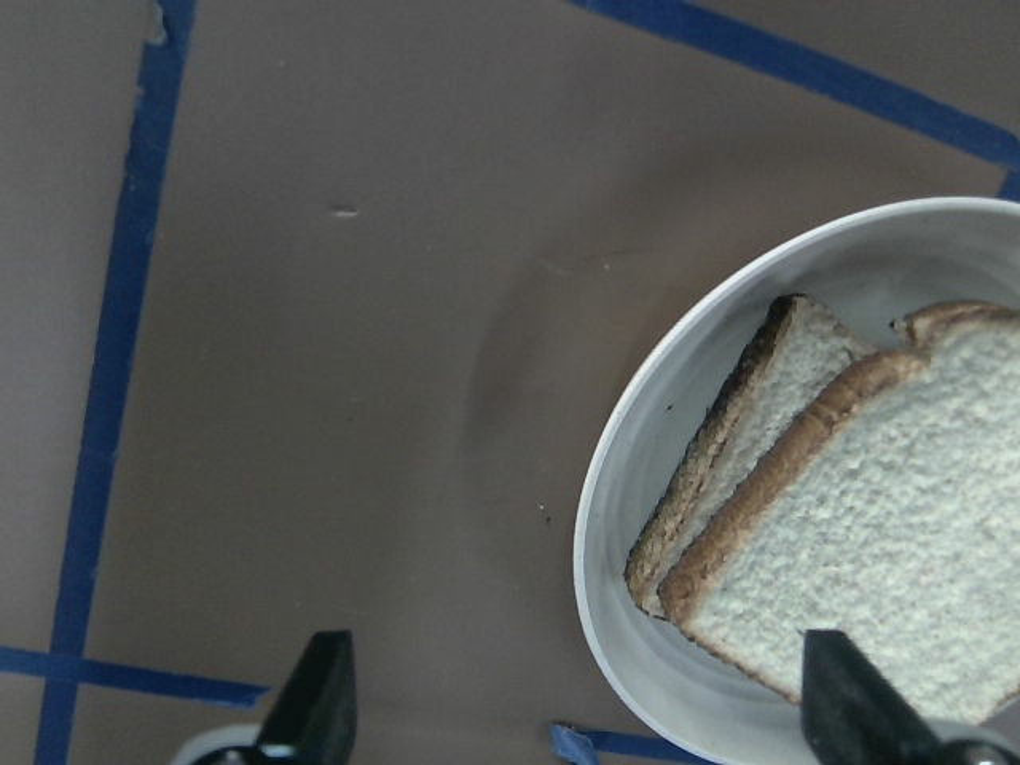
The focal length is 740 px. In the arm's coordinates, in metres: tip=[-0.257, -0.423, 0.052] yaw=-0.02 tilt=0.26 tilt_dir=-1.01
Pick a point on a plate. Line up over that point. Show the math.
Plate: at (886, 262)
Going straight down, the gripper lands at: (517, 485)
Error right in the image ~ 0.110 m
Error up in the image ~ 0.068 m
Image right, in the arm's axes = (cos(yaw), sin(yaw)) = (cos(-0.02), sin(-0.02)) = (1.000, -0.020)
Image up, in the arm's axes = (-sin(yaw), cos(yaw)) = (0.020, 1.000)
Move = error right * image right + error up * image up = 0.110 * (1.000, -0.020) + 0.068 * (0.020, 1.000) = (0.111, 0.066) m
New position = tip + move = (-0.257, -0.423) + (0.111, 0.066) = (-0.146, -0.357) m
Distance to move = sqrt(0.111**2 + 0.066**2) = 0.129 m
Lined up already (within 0.02 m)? 0.129 >= 0.02, so no
